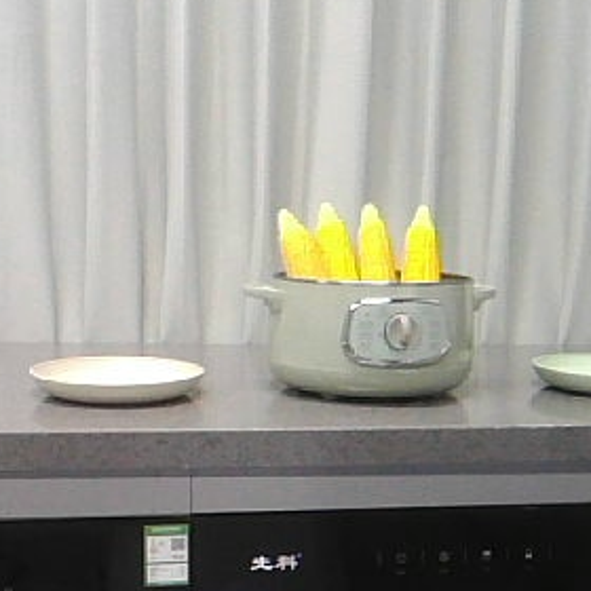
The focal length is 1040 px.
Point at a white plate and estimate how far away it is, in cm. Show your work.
Location: (77, 385)
Edges: (34, 379), (199, 379)
Apparent size = 199 − 34 = 165 px
True size ≈ 17.7 cm
Distance = focal length × true size / apparent size = 1040 × 17.7 / 165 = 111.6 cm
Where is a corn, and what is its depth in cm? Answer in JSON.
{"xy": [376, 248], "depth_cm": 130.3}
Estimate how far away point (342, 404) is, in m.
1.171
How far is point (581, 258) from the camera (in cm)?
169.6
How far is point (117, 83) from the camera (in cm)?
153.3
